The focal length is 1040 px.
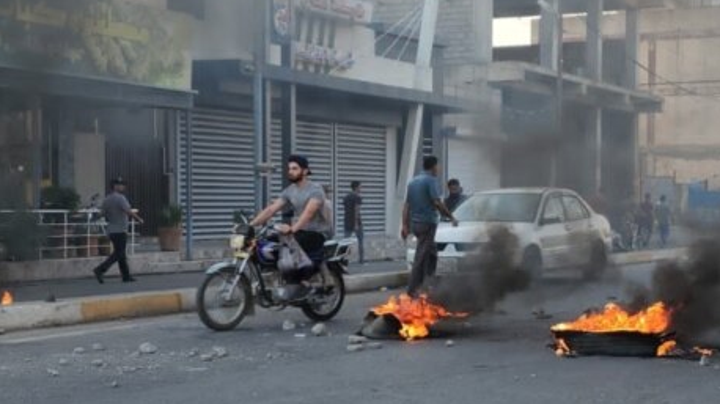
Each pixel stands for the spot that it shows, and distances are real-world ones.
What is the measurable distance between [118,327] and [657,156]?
123ft

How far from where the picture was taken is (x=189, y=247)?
18.5 metres

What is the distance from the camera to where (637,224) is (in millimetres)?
26461

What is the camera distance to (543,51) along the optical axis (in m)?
34.3

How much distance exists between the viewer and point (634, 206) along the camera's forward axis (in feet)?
86.3

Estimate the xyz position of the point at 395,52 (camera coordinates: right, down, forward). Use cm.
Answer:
(100, -415, 2907)

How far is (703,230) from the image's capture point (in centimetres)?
1040

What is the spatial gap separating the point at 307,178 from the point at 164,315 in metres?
2.64

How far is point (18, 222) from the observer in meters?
15.6

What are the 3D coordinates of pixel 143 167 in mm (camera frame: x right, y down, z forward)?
(-4355, -692, 21348)

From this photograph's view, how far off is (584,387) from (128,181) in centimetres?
1554

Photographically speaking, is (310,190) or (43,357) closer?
(43,357)

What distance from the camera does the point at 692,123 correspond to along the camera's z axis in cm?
4073

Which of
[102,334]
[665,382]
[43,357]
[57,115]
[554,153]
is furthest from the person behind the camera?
[554,153]

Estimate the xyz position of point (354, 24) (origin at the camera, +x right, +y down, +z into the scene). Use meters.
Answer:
(-0.12, -4.41, 26.02)

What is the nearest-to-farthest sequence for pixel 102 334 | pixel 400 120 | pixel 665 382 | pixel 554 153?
pixel 665 382 < pixel 102 334 < pixel 554 153 < pixel 400 120

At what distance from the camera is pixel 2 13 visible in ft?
47.3

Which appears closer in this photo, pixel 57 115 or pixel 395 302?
pixel 395 302

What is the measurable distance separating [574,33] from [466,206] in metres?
26.5

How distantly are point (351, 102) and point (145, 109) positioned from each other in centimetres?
794

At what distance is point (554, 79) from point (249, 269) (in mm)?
23333

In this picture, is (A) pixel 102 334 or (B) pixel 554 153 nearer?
(A) pixel 102 334

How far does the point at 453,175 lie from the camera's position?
3106 centimetres
